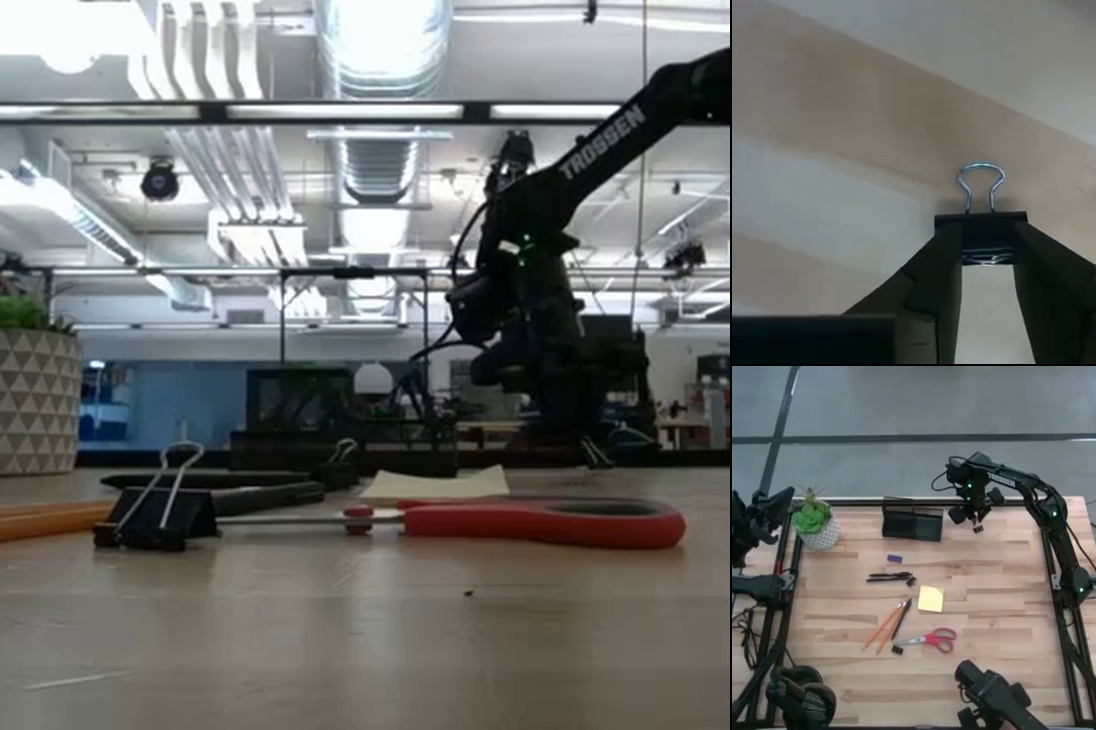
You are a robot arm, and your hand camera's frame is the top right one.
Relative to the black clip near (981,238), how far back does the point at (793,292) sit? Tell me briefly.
Close to 4.3 cm.
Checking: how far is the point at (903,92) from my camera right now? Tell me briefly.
Estimated at 10.5 cm.
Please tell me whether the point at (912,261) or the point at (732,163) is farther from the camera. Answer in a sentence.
I think the point at (732,163).
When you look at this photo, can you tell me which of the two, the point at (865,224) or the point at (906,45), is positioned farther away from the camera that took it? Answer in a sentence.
The point at (865,224) is further.
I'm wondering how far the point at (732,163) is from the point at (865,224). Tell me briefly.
Approximately 4.7 cm.
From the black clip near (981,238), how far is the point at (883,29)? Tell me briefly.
Straight line: 6.9 cm.
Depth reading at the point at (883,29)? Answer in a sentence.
The point at (883,29) sits about 9.5 cm away.
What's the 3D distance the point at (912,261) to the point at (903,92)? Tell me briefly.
roughly 5.0 cm
